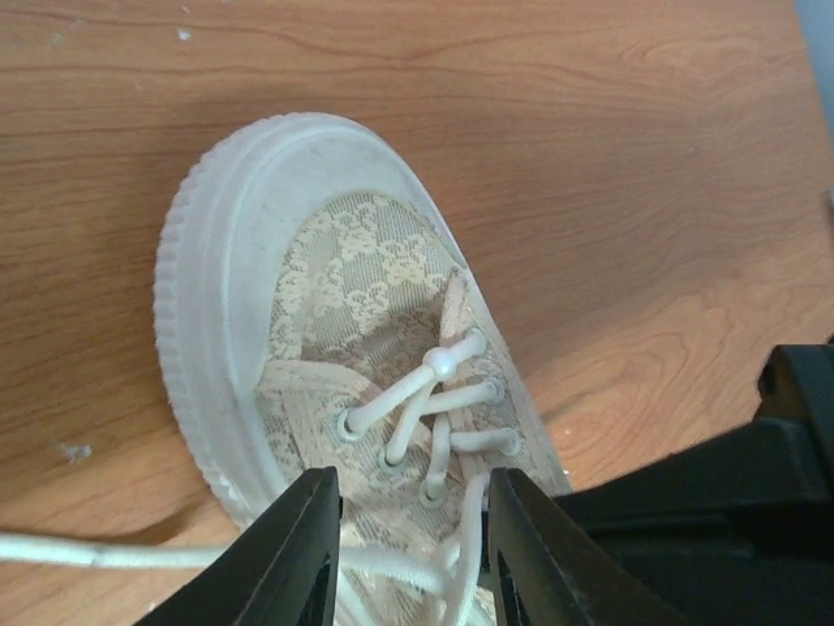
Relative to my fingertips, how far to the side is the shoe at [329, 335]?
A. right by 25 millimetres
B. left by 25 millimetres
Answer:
B
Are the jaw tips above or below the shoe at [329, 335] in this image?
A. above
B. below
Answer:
B
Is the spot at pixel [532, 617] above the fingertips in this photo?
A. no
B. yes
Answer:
A
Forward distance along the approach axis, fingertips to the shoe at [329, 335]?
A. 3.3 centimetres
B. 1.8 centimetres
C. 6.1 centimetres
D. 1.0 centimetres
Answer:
C
